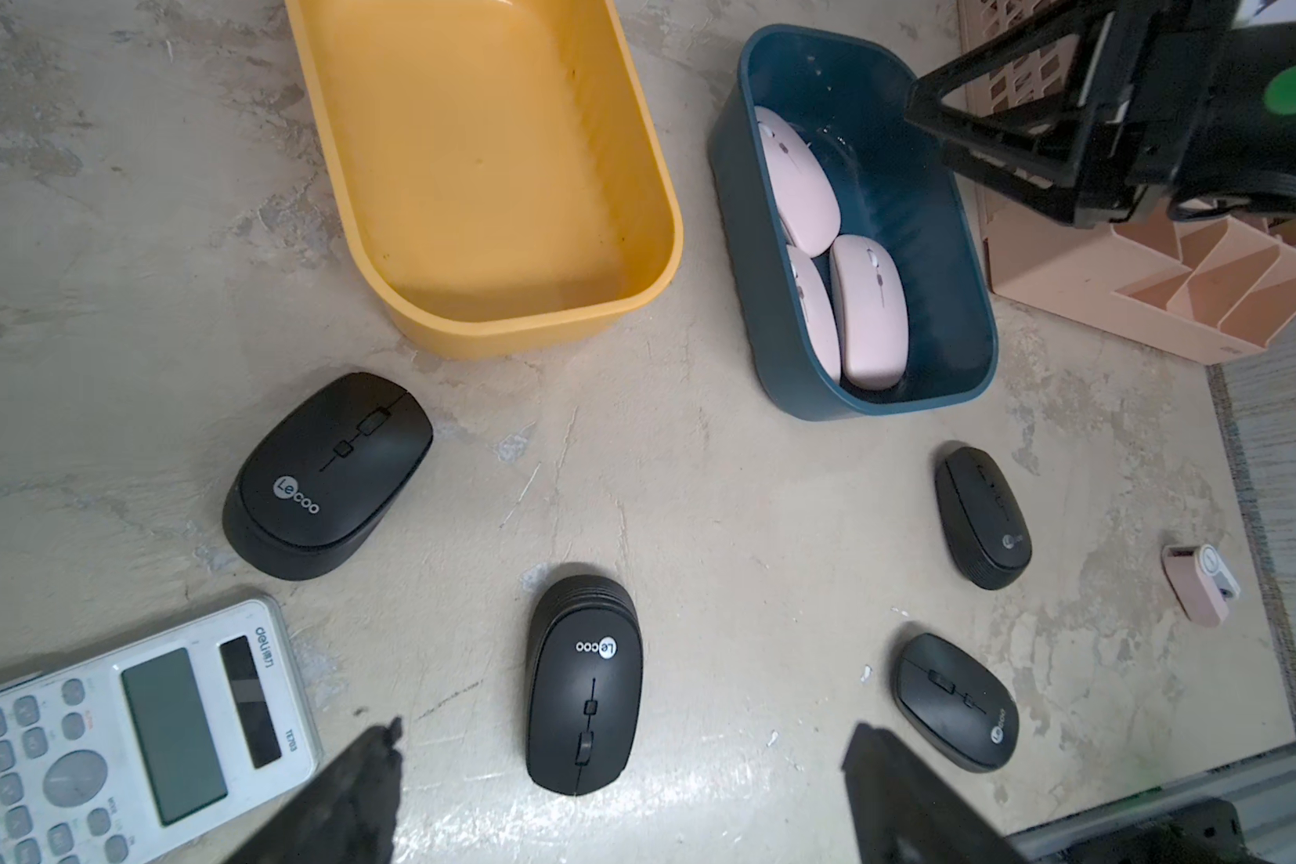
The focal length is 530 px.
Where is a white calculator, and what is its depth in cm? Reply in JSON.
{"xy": [77, 771], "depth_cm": 19.6}
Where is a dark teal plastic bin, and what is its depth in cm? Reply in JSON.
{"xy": [834, 83], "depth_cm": 37.2}
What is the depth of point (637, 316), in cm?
33.3
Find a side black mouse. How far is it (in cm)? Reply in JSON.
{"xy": [954, 699], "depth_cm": 33.5}
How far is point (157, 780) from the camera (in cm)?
20.4
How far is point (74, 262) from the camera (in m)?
0.237
